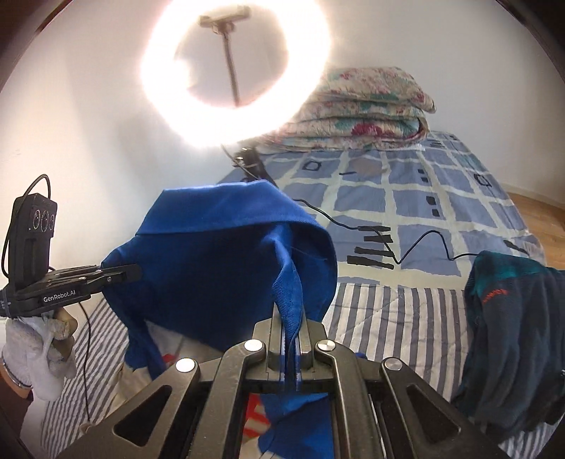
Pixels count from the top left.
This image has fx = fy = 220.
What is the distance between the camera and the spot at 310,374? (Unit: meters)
It's 0.067 m away.

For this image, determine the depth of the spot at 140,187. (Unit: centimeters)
That's 50.1 cm.

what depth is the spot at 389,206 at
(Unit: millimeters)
I'd estimate 440 mm.

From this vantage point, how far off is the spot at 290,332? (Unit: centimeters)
Estimated at 8.9 cm.

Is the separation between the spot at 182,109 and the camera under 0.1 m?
no

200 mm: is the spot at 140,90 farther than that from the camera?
yes

